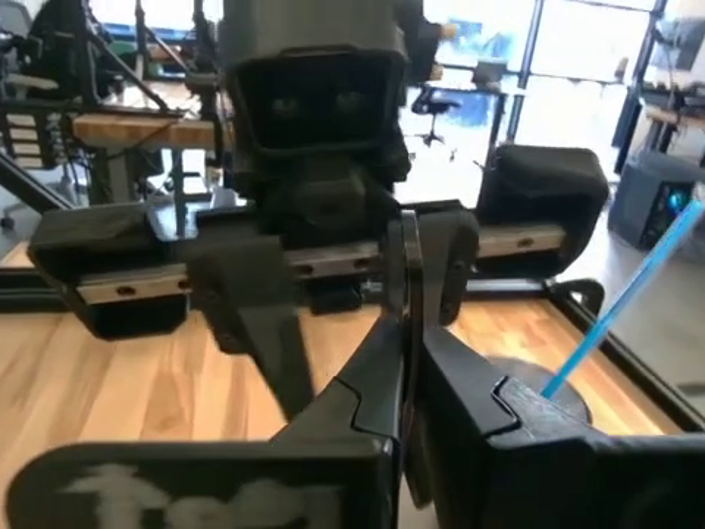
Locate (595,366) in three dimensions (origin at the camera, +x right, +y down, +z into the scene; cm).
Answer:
(27.4, 11.5, 52.5)

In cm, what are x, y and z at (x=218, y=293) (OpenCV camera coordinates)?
(-4.1, 0.9, 14.7)

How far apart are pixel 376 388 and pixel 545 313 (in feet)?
1.996

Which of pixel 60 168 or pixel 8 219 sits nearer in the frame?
pixel 60 168

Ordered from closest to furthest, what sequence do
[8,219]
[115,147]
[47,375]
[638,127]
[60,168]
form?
1. [47,375]
2. [115,147]
3. [60,168]
4. [8,219]
5. [638,127]

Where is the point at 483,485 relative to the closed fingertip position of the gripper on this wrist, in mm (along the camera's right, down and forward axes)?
(2, 11, -49)

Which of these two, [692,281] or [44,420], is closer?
[44,420]

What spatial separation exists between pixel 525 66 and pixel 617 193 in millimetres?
1886

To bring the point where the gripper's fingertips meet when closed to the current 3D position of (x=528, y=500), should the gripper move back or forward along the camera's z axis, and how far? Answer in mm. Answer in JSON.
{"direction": "back", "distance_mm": 62}

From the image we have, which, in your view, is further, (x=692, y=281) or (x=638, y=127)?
(x=638, y=127)

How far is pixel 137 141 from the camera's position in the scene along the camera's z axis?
1.446 meters

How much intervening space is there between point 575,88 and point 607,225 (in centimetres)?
187.2

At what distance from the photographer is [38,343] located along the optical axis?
0.493 m

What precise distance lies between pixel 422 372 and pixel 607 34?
5374 millimetres

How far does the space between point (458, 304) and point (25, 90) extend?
1.837m

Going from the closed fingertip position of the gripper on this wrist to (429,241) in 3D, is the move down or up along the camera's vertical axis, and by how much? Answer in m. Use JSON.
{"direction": "up", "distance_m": 0.024}

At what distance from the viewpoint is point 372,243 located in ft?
0.556

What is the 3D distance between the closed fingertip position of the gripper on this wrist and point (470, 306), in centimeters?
53.4

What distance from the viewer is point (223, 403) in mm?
438

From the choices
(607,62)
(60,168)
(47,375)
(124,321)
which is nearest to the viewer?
(124,321)

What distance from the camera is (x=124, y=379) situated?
454mm

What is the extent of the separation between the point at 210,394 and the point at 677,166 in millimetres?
3544

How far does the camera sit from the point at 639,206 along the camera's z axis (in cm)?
308.4

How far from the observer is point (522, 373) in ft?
1.087

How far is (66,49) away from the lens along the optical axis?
164.8 centimetres

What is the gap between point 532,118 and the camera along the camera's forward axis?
4701mm

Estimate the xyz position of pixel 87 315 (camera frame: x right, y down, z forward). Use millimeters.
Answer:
(-92, 18, 169)
